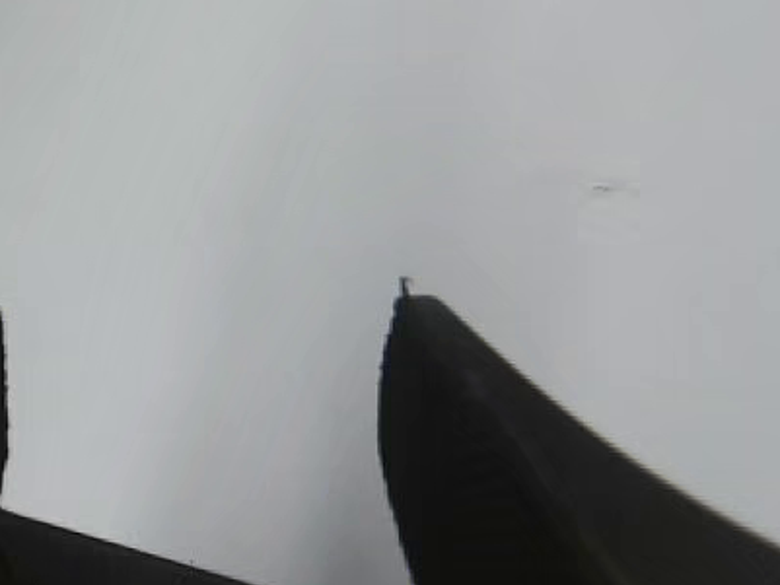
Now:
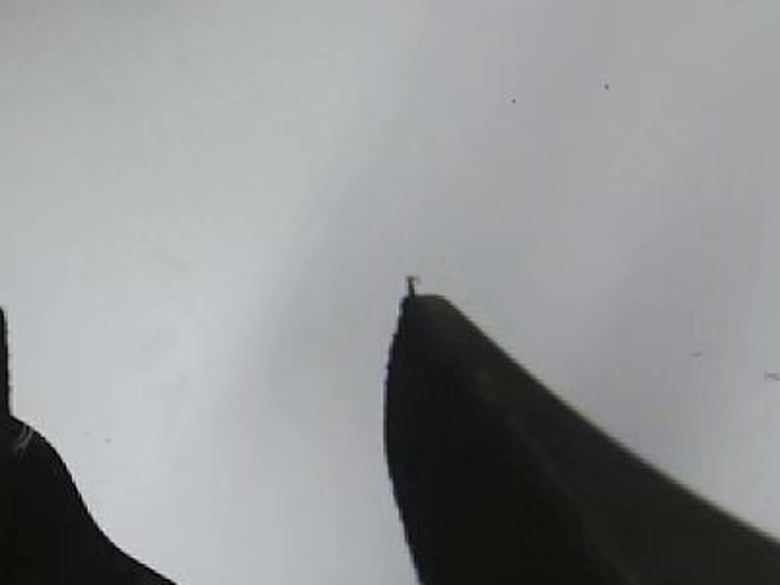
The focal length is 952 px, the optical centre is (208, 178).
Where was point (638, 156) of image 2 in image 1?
[423, 33]
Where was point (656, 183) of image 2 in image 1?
[444, 52]
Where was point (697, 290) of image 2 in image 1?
[502, 134]
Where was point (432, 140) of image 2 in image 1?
[241, 49]
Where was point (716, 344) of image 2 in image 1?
[531, 176]
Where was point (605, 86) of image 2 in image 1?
out of view
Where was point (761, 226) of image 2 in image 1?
[540, 72]
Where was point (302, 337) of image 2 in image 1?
[152, 246]
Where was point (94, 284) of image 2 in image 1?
out of view
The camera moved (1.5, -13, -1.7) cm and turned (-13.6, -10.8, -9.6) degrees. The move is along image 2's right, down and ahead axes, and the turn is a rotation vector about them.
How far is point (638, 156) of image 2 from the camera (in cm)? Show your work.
Match in image 1: (423, 33)
Lens distortion: small
Without the rotation = (423, 33) rotated by (13.6, 10.8, 9.6) degrees = (690, -169)
Disparity in y = -169 - 156 = -325 px
Pixels from centre = -169 - 178 = -347 px
Depth = (focal length · move down - pixels from centre · move ahead) / disparity = (952 · (-13) - (-347) · (-1.7)) / (-325) = (-12376 - 589.9) / (-325) = -12965.9 / (-325) = 39.9 cm
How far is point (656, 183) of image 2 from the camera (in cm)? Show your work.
Match in image 1: (444, 52)
Lens distortion: small
Without the rotation = (444, 52) rotated by (13.6, 10.8, 9.6) degrees = (709, -144)
Disparity in y = -144 - 183 = -327 px
Pixels from centre = -144 - 178 = -322 px
Depth = (focal length · move down - pixels from centre · move ahead) / disparity = (952 · (-13) - (-322) · (-1.7)) / (-327) = (-12376 - 547.4) / (-327) = -12923.4 / (-327) = 39.5 cm
